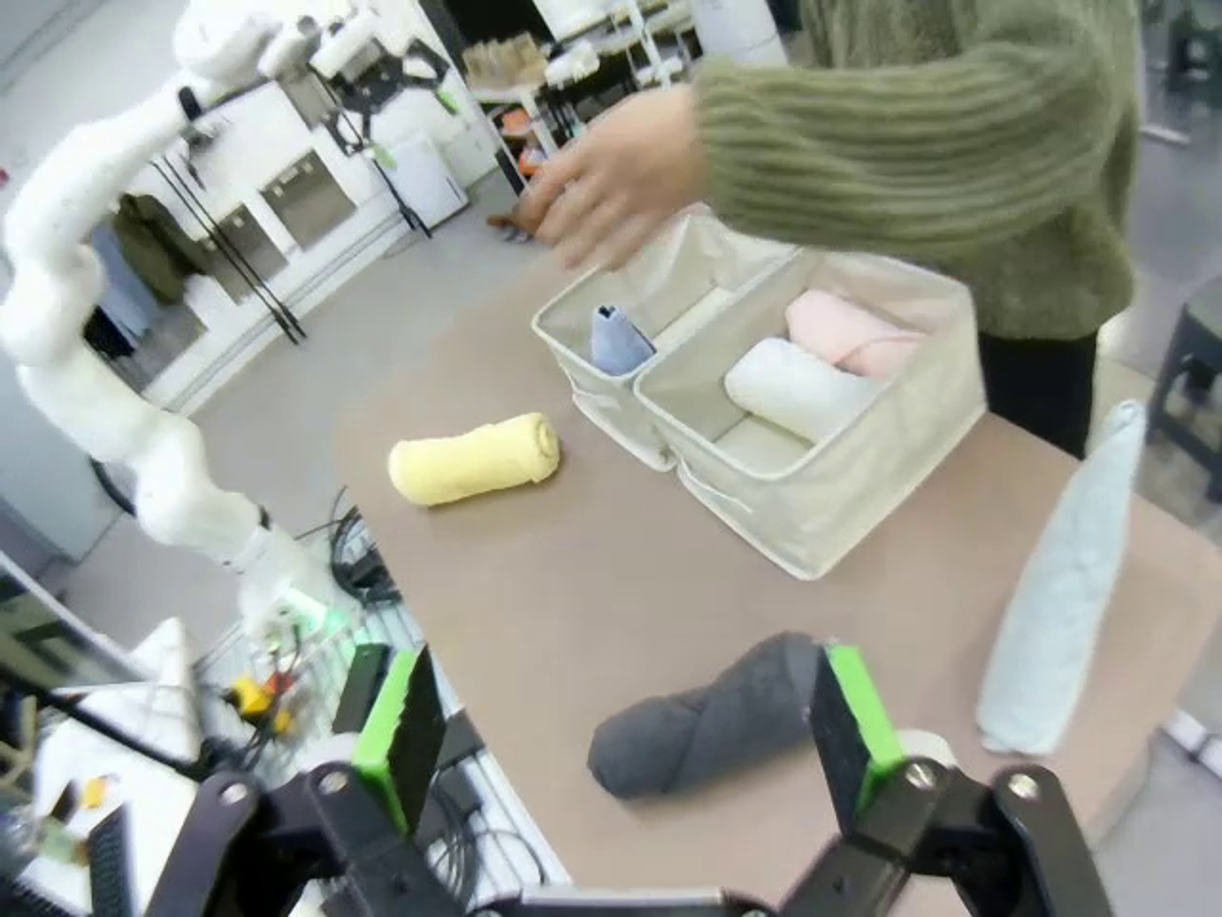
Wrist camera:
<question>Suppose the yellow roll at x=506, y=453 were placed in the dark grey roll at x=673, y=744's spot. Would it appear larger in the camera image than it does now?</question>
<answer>yes</answer>
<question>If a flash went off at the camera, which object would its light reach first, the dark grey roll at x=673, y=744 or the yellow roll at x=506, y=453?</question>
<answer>the dark grey roll</answer>
